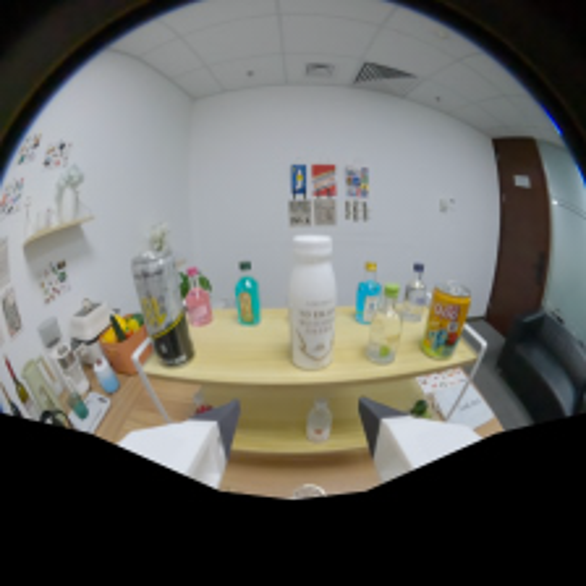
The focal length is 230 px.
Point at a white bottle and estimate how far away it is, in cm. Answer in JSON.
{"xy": [312, 302], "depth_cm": 22.7}
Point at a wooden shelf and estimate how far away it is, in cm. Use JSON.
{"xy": [262, 370], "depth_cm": 26.2}
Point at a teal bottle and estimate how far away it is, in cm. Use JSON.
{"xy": [247, 294], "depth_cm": 34.2}
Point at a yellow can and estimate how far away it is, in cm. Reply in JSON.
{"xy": [448, 323], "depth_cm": 22.8}
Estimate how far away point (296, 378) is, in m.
0.249
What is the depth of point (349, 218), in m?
1.935
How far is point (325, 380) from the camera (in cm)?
24.2
